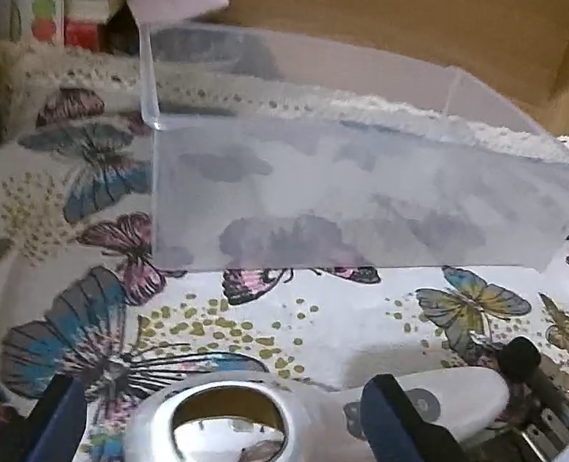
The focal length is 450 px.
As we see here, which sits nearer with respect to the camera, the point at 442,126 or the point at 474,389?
the point at 474,389

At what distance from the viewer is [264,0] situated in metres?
0.375

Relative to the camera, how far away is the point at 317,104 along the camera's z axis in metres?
0.365

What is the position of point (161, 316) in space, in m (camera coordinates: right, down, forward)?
(-0.048, 0.033, 0.169)

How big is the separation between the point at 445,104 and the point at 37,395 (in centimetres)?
36.1

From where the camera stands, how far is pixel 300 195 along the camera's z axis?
18.0 cm

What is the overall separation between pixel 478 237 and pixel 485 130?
128 mm

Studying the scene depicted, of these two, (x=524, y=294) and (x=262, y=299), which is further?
(x=524, y=294)

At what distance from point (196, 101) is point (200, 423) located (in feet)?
0.831

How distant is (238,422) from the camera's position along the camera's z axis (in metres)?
0.113

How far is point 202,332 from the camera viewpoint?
168 mm

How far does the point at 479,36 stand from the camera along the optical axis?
17.07 inches

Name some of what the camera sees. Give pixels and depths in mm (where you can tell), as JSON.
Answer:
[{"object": "white handheld magnifier", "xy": [224, 450], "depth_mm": 107}, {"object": "clear plastic box", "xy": [341, 187]}, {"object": "butterfly cloth", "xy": [77, 246], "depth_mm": 188}]

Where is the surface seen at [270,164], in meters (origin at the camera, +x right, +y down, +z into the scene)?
(-0.005, -0.025, 0.166)

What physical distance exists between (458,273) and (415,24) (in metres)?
0.298

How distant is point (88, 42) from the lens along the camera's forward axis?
0.268 m

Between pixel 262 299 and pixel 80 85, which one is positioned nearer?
pixel 262 299

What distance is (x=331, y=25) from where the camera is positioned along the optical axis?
40.4 centimetres
